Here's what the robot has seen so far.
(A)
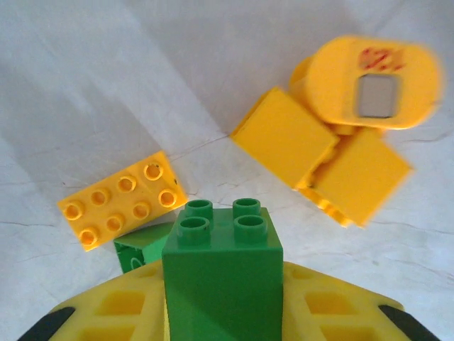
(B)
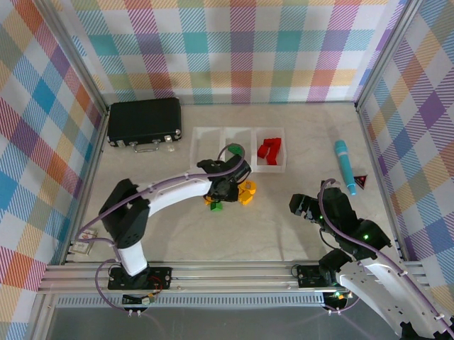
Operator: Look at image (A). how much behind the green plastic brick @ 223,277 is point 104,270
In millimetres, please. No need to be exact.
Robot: 94 millimetres
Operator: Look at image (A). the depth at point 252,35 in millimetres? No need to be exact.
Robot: 150 millimetres
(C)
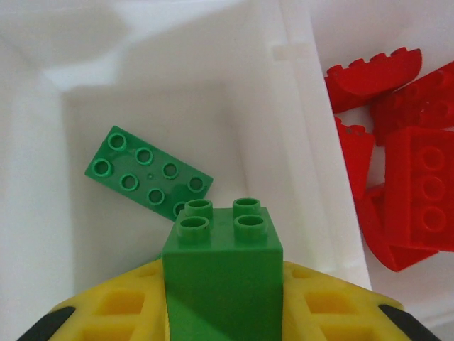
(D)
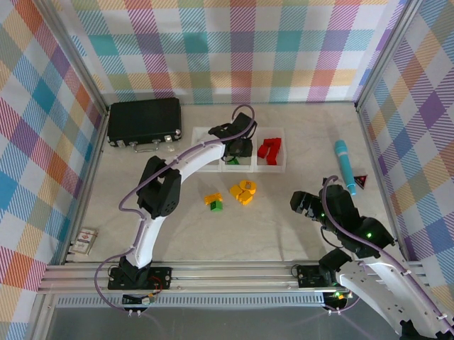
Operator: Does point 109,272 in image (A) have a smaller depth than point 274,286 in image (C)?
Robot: nope
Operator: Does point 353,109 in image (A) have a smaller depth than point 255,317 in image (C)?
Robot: nope
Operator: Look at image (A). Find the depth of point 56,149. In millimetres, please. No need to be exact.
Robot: 154 millimetres
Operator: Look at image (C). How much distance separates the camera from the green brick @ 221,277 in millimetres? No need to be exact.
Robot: 71 millimetres
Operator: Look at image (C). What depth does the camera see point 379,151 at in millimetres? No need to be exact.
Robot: 187 millimetres
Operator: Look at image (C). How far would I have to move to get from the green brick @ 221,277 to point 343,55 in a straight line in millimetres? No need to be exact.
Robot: 152 millimetres
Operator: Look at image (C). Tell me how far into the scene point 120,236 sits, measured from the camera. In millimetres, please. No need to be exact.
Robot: 165 millimetres
